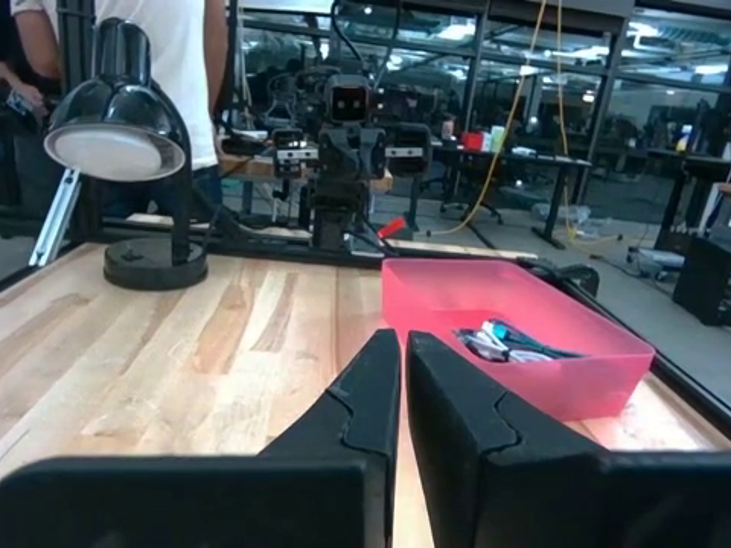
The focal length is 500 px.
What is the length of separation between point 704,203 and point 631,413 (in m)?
4.230

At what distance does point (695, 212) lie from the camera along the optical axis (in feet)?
12.839

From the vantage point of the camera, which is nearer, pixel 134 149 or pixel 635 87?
pixel 134 149

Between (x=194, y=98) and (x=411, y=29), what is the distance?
136.99 inches

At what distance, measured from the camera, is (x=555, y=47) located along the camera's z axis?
13.789 feet

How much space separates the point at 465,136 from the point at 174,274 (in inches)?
162.43

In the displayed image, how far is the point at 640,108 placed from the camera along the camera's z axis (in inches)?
174.96

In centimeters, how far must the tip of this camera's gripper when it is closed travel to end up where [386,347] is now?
1.5

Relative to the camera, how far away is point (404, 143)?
1.922 ft

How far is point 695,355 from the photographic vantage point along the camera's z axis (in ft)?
8.528

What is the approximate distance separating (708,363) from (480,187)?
2.793 meters

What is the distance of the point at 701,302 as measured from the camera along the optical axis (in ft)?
10.419

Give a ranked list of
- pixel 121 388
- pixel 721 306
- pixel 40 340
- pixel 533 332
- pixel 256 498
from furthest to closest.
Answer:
1. pixel 721 306
2. pixel 533 332
3. pixel 40 340
4. pixel 121 388
5. pixel 256 498

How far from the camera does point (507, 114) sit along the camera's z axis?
4404 mm

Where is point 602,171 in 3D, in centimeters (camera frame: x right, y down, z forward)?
(224.6, -97.5, 471.0)

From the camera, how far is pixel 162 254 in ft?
2.128

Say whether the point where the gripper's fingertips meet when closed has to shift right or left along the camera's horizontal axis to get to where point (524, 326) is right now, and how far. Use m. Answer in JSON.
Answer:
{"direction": "right", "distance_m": 0.187}

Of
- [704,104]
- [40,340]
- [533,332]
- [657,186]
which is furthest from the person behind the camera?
[657,186]

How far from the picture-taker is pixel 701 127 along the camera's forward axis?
3919 mm

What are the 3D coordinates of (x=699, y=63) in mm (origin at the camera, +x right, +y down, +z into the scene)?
(2874, -1813, 4244)

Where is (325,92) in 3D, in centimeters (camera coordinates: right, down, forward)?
(-4.7, -21.0, 57.5)

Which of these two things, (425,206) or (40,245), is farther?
(425,206)

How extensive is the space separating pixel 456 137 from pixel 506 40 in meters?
0.892

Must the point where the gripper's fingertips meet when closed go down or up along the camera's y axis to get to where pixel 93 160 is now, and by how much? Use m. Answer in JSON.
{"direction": "up", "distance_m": 0.127}

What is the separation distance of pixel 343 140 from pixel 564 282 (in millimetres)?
430

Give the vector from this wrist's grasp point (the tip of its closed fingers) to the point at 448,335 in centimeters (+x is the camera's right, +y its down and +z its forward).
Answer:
(6.4, 3.6, 33.7)

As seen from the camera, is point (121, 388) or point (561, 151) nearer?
point (121, 388)
